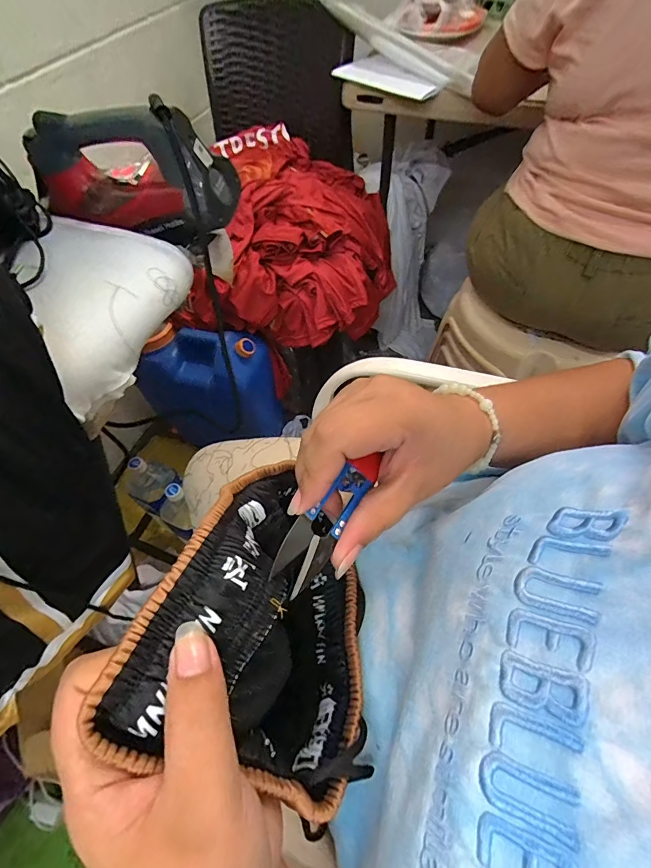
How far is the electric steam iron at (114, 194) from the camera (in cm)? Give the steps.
Edge pixels: (23, 135), (240, 187)
Actual size across the line of sight ≈ 28.0 cm
Size in the image = sqrt((240 - 23)^2 + (187 - 135)^2) = 223 px
Focal length ≈ 400 px
Depth = focal length * actual size / size in the image = 400 * 28.0 / 223 = 50.2 cm
